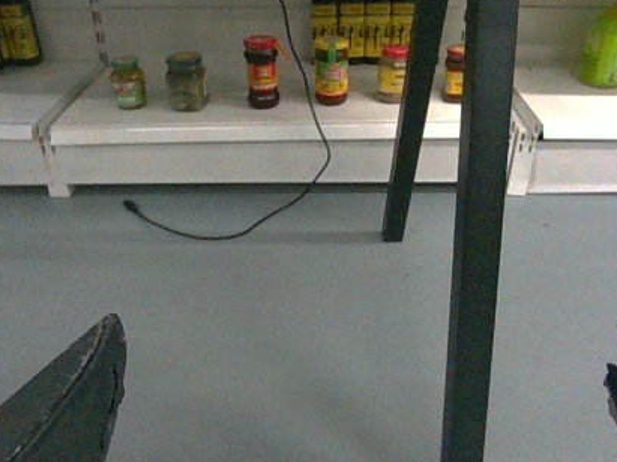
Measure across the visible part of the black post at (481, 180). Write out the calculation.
True span ≈ 4.0 cm
Edges: (460, 179), (506, 182)
Span in pixels = √((506 − 460)² + (182 − 179)²) = 46 px
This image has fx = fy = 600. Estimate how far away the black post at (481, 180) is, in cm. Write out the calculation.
Depth = focal length × true span / span in pixels = 600 × 4.0 / 46 = 52.2 cm
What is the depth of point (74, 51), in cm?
150.2
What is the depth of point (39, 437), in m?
0.071
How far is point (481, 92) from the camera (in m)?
0.516
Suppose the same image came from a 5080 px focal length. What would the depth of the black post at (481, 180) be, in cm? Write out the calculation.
Depth = focal length × true span / span in pixels = 5080 × 4.0 / 46 = 441.7 cm
